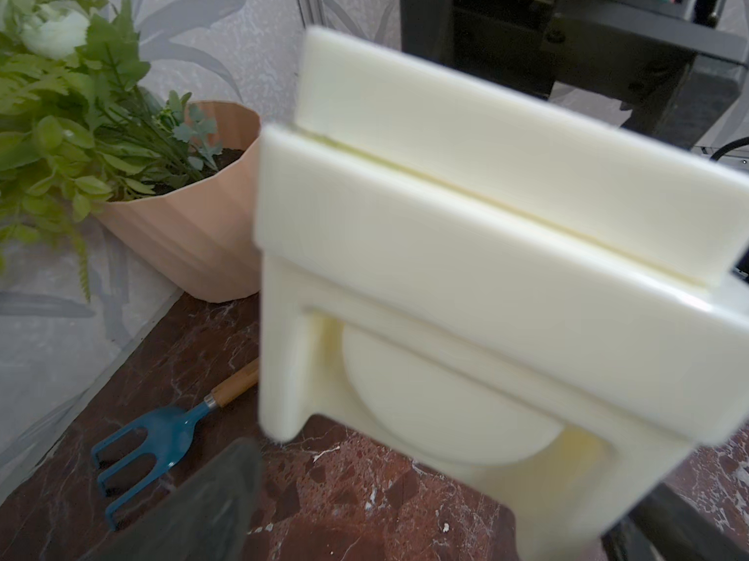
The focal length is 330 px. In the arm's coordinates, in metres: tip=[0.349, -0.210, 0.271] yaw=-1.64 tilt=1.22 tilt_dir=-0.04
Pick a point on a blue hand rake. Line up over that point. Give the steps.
Blue hand rake: pixel (169, 424)
Going straight down, the gripper lands at: (421, 452)
Offset right in the image ≈ -0.273 m
Offset up in the image ≈ 0.092 m
Image right, in the arm's axes = (cos(yaw), sin(yaw)) = (cos(-1.64), sin(-1.64)) = (-0.069, -0.998)
Image up, in the arm's axes = (-sin(yaw), cos(yaw)) = (0.998, -0.069)
Move = offset right · image right + offset up · image up = -0.273 · (-0.069, -0.998) + 0.092 · (0.998, -0.069) = (0.111, 0.266) m
Target = tip + move = (0.349, -0.210) + (0.111, 0.266) = (0.460, 0.056) m
Distance to move = √(0.111² + 0.266²) = 0.288 m
Already lined up (within 0.02 m)? 0.288 ≥ 0.02, so no
